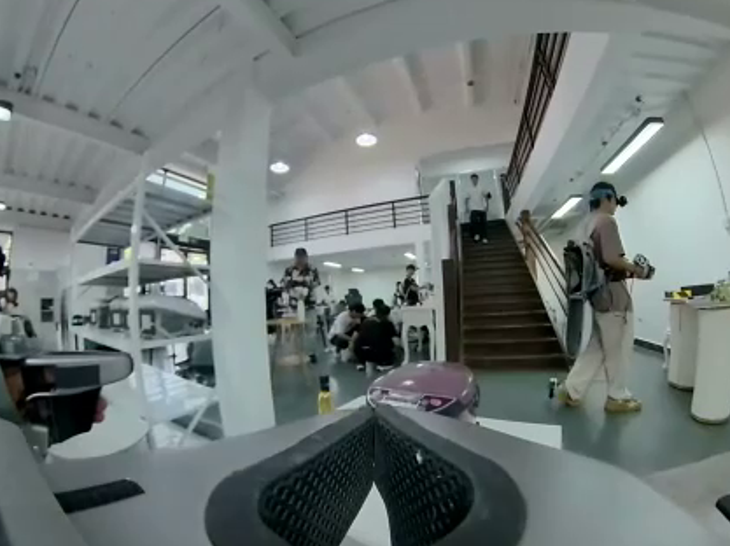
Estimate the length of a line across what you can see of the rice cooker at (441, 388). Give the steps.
Physical size ≈ 25.6 cm
Edge pixels: (378, 378), (479, 394)
Apparent size = √((479 - 378)² + (394 - 378)²) = 102 px
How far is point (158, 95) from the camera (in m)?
1.532
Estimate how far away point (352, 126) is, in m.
7.429
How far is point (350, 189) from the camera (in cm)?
786.9
